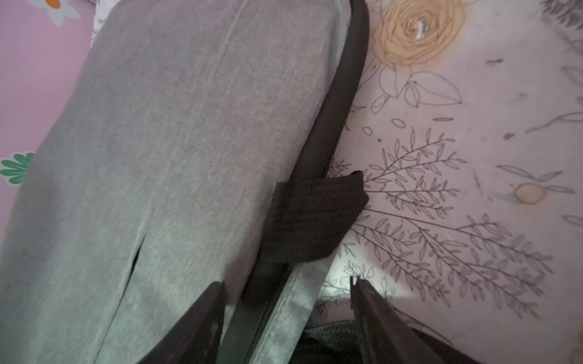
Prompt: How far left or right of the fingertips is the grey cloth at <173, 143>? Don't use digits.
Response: Seven centimetres left

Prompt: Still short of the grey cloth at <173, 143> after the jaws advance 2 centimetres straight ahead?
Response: Yes

